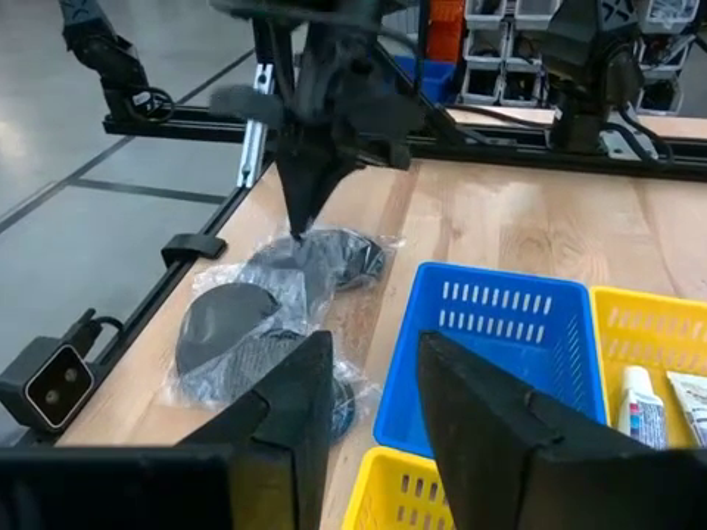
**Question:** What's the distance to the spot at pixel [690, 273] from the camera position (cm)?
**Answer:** 42.6 cm

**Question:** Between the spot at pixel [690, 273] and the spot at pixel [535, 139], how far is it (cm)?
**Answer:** 24.2 cm

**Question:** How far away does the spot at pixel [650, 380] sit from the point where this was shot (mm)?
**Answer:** 314 mm

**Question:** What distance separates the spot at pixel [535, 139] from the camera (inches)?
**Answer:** 23.4 in

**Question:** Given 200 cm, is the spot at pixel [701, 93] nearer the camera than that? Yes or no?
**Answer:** no

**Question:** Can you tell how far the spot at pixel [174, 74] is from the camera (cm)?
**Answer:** 322.5 cm

